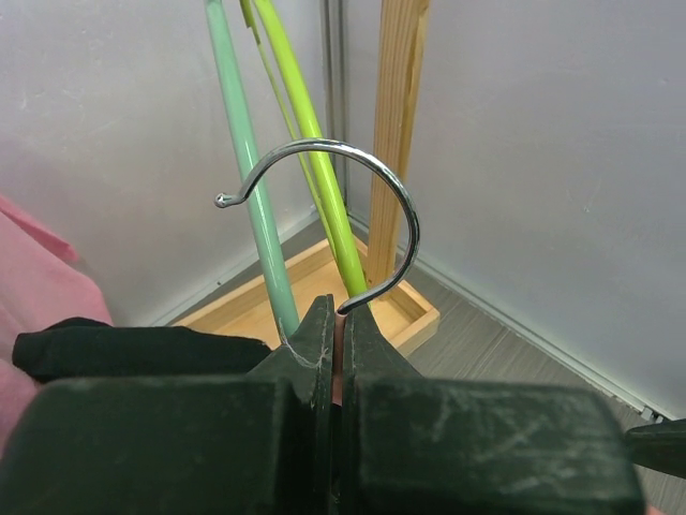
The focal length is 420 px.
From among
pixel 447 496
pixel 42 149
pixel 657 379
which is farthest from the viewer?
pixel 657 379

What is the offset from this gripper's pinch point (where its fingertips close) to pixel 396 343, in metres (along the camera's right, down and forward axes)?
(0.078, 0.103, 0.448)

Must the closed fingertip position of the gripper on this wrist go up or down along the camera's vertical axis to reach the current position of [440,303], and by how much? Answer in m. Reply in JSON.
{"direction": "down", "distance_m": 0.056}

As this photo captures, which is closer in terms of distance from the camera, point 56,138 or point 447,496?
point 447,496

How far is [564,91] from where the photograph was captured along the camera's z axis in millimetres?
478

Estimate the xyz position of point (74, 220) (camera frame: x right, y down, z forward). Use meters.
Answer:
(-0.342, -0.050, 0.529)

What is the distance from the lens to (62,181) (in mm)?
495

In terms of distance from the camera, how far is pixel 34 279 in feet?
1.25

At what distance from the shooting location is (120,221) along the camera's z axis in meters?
0.58

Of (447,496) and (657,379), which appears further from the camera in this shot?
(657,379)

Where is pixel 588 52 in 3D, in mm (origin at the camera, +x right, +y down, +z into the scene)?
(261, -220, 440)

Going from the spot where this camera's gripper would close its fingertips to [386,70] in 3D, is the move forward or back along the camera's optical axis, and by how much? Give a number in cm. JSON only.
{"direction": "forward", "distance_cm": 26.9}

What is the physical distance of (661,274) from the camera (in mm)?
514

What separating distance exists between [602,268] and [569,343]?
163mm

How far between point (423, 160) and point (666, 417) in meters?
0.51

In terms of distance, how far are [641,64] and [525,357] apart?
1.340ft

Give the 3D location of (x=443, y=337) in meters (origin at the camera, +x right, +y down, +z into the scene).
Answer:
(0.158, 0.123, 0.661)

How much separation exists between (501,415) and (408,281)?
0.71 m

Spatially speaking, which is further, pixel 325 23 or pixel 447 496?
pixel 325 23

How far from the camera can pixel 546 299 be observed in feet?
2.18

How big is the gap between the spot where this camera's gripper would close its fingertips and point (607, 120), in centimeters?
46.5

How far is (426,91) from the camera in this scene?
0.61 m

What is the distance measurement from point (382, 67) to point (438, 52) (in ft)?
0.60

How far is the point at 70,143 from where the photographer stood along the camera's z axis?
479 mm

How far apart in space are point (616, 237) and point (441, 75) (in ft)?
1.03

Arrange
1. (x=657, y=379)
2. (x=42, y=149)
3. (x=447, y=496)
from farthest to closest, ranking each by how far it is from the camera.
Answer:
(x=657, y=379)
(x=42, y=149)
(x=447, y=496)

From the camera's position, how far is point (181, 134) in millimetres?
574
